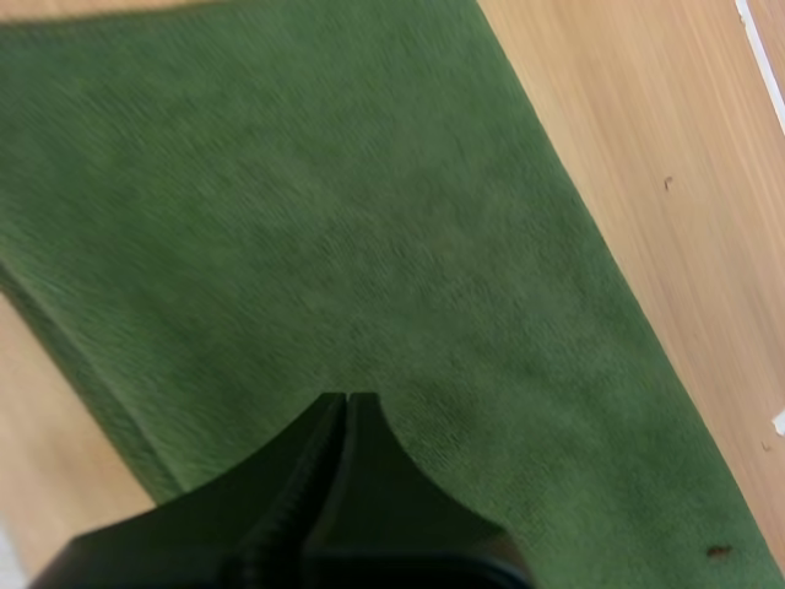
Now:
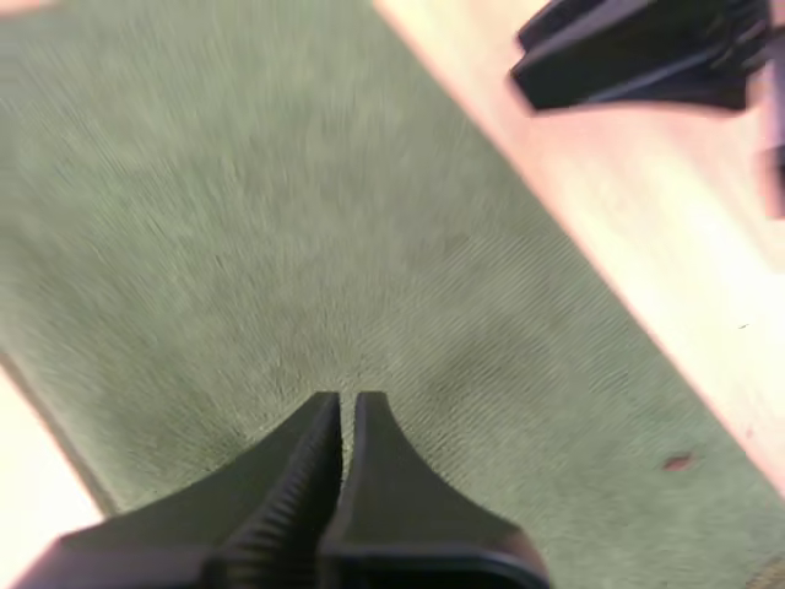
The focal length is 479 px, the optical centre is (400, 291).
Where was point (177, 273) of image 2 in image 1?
hidden
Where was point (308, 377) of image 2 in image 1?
hidden
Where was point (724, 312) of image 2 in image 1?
out of view
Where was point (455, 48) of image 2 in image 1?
[613, 160]
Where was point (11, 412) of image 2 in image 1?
hidden
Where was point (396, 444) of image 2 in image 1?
on the gripper
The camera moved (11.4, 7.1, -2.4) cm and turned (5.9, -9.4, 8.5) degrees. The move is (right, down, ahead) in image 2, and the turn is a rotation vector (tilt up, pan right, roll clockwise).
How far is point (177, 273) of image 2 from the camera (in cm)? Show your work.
Same point in image 1: hidden, so can't triangulate
Estimated depth ≈ 20.4 cm
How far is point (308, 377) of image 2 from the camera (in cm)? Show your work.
Same point in image 1: hidden, so can't triangulate
Estimated depth ≈ 20.1 cm
